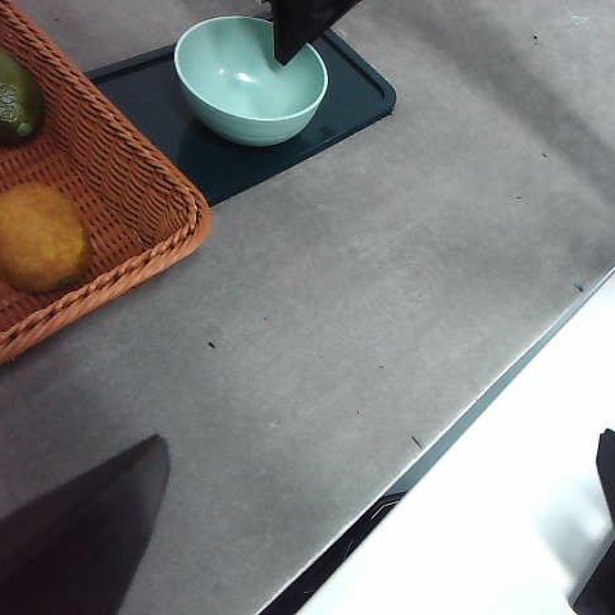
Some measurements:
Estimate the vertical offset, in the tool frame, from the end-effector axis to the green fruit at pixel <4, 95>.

6.8 centimetres up.

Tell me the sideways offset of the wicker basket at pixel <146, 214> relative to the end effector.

17.0 centimetres left.

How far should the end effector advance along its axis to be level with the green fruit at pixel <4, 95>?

Approx. 31.7 centimetres.

